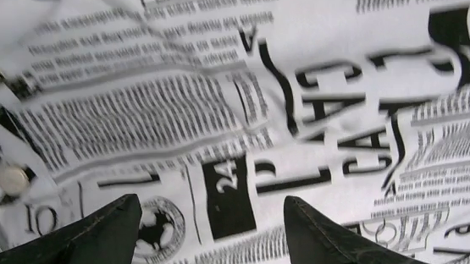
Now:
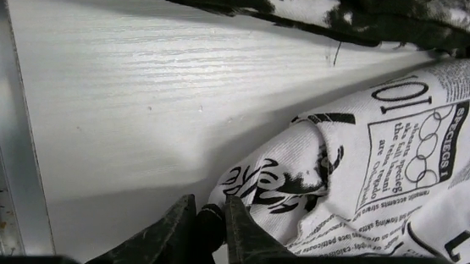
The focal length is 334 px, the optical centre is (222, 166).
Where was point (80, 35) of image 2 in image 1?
out of view
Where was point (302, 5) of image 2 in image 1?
out of view
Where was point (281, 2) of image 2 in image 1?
out of view
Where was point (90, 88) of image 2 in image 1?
out of view
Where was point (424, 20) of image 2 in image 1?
out of view
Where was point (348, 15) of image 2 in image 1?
out of view
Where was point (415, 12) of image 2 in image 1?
out of view
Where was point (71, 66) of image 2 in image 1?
out of view
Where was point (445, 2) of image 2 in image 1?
out of view
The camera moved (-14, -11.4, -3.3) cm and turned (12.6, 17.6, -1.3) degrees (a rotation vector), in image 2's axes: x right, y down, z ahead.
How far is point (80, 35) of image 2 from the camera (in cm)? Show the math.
In image 1: out of view, so can't triangulate
Depth ~ 12.6 cm
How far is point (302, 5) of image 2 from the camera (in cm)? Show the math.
In image 1: out of view, so can't triangulate
Depth ~ 13.3 cm
